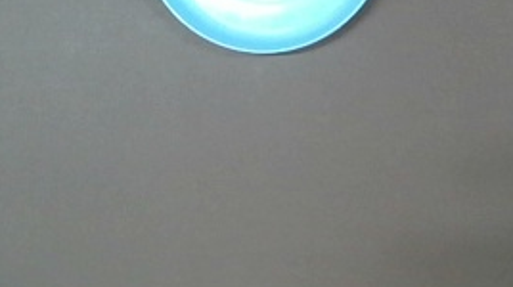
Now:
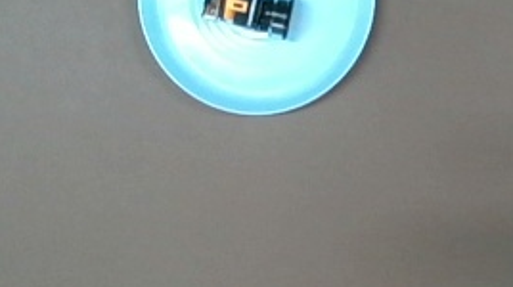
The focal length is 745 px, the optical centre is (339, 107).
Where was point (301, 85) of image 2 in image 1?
[312, 22]
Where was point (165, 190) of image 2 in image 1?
[169, 134]
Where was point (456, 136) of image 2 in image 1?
[477, 77]
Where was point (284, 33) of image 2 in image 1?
out of view
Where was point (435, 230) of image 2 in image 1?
[454, 177]
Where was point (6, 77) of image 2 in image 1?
[4, 16]
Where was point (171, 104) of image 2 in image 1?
[175, 43]
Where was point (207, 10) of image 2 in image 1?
out of view
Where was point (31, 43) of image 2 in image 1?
out of view
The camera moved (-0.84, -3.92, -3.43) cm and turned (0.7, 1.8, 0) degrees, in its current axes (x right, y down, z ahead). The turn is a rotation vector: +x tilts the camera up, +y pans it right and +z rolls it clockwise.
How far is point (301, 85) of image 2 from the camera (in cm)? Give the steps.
In image 1: (312, 22)
Lens distortion: small
Corrected for the turn = (312, 22) rotated by (-0.7, -1.8, 0) degrees = (289, 31)
Parallax in y = 31 − 85 = -54 px
Pixels from centre = 31 − 107 = -76 px
Depth = (focal length × move down − pixels from centre × move ahead) / parallax = (745 × (-3.92) − (-76) × (-3.43)) / (-54) = (-2920.4 − 260.68) / (-54) = -3181.08 / (-54) = 58.9 cm
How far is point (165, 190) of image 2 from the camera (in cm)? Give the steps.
In image 1: (169, 134)
Lens distortion: small
Corrected for the turn = (169, 134) rotated by (-0.7, -1.8, 0) degrees = (144, 143)
Parallax in y = 143 − 190 = -47 px
Pixels from centre = 143 − 107 = 36 px
Depth = (focal length × move down − pixels from centre × move ahead) / parallax = (745 × (-3.92) − 36 × (-3.43)) / (-47) = (-2920.4 − (-123.48)) / (-47) = -2796.92 / (-47) = 59.5 cm
